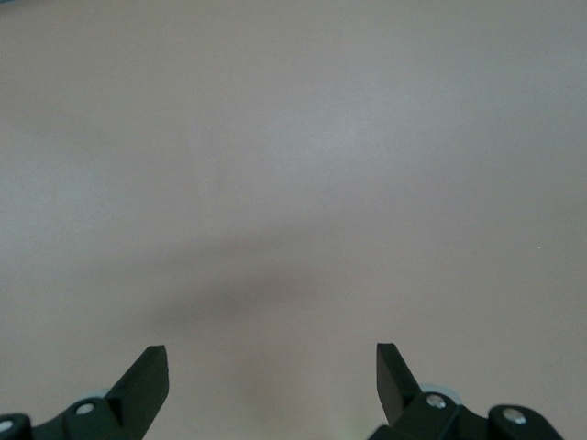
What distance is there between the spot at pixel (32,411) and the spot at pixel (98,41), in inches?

~27.5 inches

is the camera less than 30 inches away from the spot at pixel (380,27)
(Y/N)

Y

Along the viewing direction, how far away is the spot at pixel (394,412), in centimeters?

~12.6 centimeters

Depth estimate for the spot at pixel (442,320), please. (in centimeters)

~64.1 centimeters

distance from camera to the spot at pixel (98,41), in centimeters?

~58.4 centimeters

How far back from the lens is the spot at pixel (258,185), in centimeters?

~61.4 centimeters

